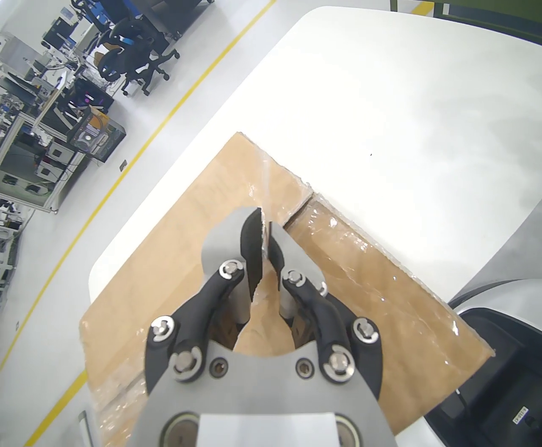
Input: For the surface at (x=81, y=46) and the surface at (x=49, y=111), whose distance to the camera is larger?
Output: the surface at (x=81, y=46)
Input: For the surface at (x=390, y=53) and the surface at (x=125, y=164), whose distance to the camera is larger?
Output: the surface at (x=125, y=164)
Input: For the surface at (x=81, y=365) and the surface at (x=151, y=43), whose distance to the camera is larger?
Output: the surface at (x=151, y=43)
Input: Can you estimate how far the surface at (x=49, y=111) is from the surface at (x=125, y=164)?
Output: 1.17 m
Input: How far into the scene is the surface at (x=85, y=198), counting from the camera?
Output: 2.38 m
